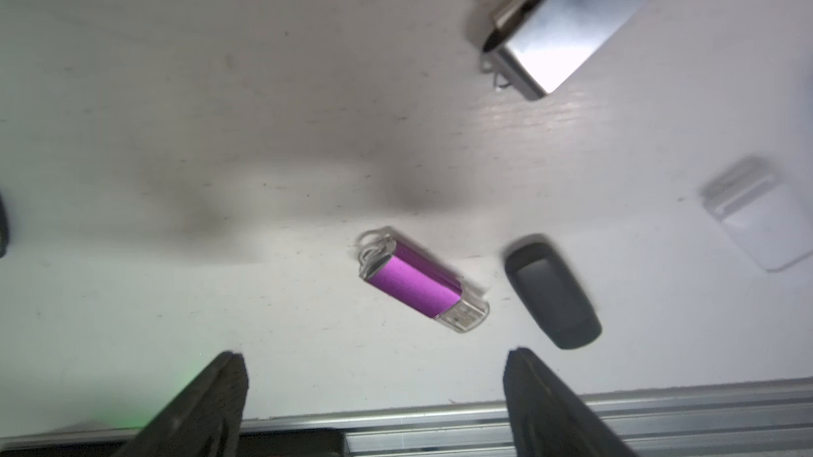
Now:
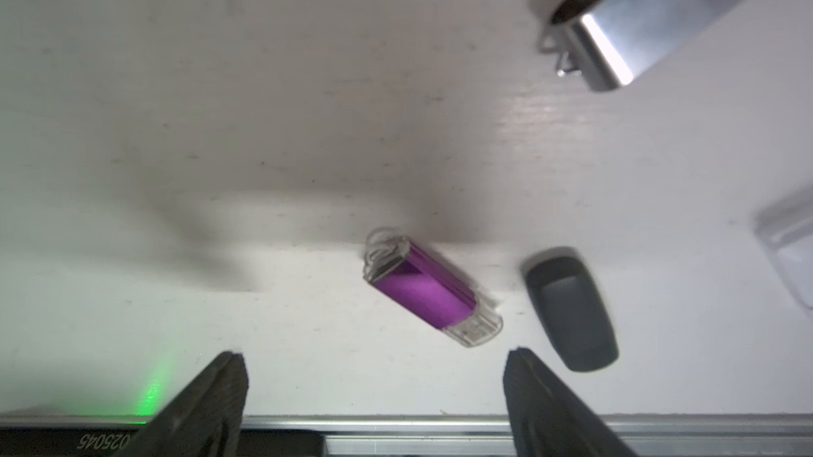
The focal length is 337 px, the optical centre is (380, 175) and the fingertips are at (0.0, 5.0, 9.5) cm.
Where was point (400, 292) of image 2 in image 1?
[393, 286]
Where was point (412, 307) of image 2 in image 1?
[405, 299]
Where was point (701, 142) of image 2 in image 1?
[635, 131]
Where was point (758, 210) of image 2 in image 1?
[701, 186]
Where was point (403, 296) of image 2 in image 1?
[396, 290]
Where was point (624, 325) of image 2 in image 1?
[603, 302]
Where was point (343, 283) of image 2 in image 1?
[343, 283]
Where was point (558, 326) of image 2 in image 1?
[539, 305]
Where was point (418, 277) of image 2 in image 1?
[407, 272]
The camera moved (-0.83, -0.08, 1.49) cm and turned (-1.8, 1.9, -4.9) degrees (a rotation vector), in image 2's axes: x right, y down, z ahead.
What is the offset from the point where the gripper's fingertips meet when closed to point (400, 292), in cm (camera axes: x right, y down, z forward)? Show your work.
Match in image 1: (393, 286)
Lens distortion: small
Corrected for the turn = (393, 286) rotated by (1.8, -1.9, 4.9) degrees = (373, 275)
Parallax in x = 373 - 400 = -27 px
Pixels from centre = 373 - 380 = -7 px
Depth = (focal length * move right - pixels from centre * move ahead) / parallax = (337 * (-0.83) - (-7) * 1.49) / (-27) = (-279.71 - (-10.43)) / (-27) = -269.28 / (-27) = 10.0 cm
Right of the camera ~ 0.6 cm
Down from the camera ~ 3.3 cm
From the fingertips = (right, down, depth) - fingertips = (0.6, 3.3, 10.0) - (0.0, 5.0, 9.5) = (0.6, -1.7, 0.5) cm
Is that point where the fingertips would close? maybe
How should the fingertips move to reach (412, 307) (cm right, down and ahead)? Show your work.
Match in image 1: (405, 299)
Lens distortion: small
Corrected for the turn = (405, 299) rotated by (1.8, -1.9, 4.9) degrees = (383, 288)
Parallax in x = 383 - 412 = -29 px
Pixels from centre = 383 - 380 = 3 px
Depth = (focal length * move right - pixels from centre * move ahead) / parallax = (337 * (-0.83) - 3 * 1.49) / (-29) = (-279.71 - 4.47) / (-29) = -284.18 / (-29) = 9.8 cm
Right of the camera ~ 0.9 cm
Down from the camera ~ 3.6 cm
From the fingertips = (right, down, depth) - fingertips = (0.9, 3.6, 9.8) - (0.0, 5.0, 9.5) = (0.9, -1.4, 0.3) cm
Is that point where the fingertips would close? maybe
